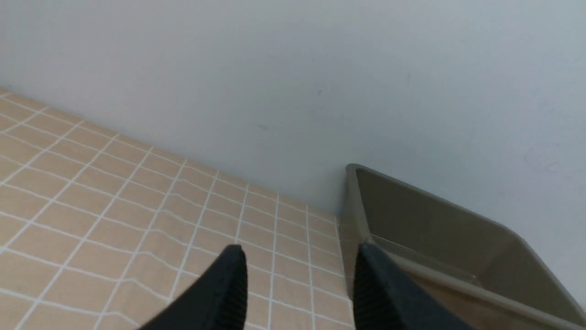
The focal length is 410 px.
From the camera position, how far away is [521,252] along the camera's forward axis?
61.9cm

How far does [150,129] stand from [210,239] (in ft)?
0.704

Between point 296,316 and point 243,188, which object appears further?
point 243,188

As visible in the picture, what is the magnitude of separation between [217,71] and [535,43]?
418 mm

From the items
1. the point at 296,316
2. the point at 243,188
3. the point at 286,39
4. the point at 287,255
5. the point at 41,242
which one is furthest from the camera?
the point at 243,188

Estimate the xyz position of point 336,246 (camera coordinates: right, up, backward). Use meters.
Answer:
(0.057, -0.106, -0.572)

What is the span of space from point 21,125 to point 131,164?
0.428ft

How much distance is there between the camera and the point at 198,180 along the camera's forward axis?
0.566 meters

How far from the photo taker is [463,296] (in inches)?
17.08

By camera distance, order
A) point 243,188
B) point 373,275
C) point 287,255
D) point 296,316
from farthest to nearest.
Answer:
point 243,188
point 287,255
point 296,316
point 373,275

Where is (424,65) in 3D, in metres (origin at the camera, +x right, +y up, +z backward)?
(0.173, 0.140, -0.553)

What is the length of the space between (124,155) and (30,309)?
261 millimetres

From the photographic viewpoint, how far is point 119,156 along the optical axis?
529mm

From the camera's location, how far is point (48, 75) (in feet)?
1.836

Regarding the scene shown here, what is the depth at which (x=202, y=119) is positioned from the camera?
588 millimetres

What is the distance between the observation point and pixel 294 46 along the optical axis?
0.543 meters

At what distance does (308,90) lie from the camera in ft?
1.869

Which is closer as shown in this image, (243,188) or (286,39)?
(286,39)

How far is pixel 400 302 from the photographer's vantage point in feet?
0.279

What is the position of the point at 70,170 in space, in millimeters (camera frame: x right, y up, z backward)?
(-251, -1, -464)

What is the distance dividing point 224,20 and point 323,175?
0.853ft

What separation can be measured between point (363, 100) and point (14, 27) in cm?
46.6
